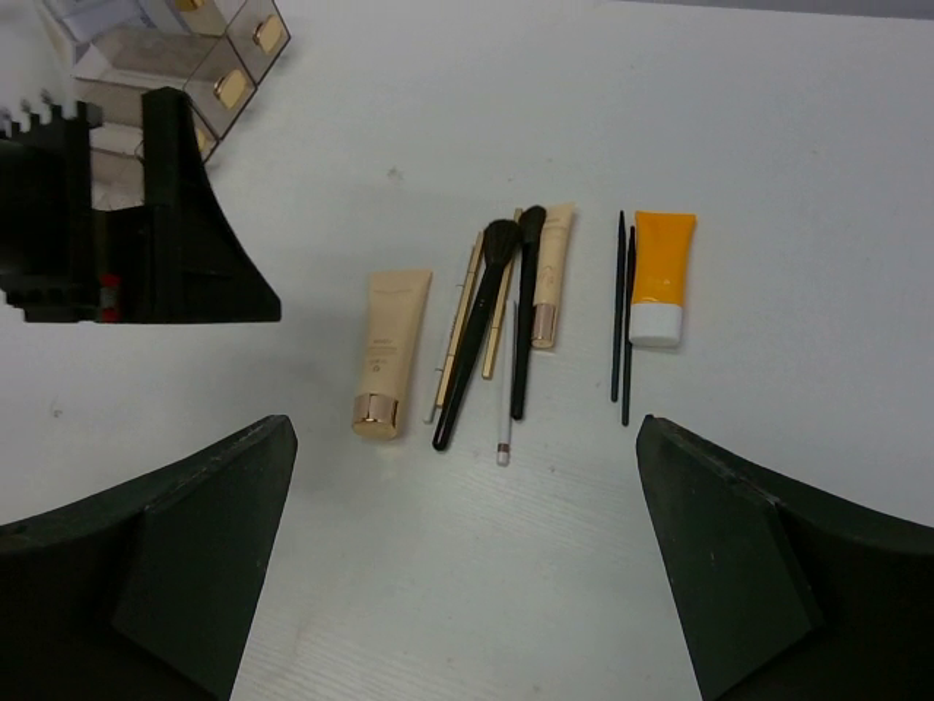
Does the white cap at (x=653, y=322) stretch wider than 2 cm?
Yes
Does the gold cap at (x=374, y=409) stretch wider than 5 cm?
No
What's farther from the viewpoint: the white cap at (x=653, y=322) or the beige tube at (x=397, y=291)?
The beige tube is farther.
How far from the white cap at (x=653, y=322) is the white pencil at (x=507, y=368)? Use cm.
It comes to 10.7 cm.
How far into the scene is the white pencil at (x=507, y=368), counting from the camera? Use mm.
I'd say 417 mm.
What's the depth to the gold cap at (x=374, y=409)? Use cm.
It's roughly 39.1 cm from the lens.
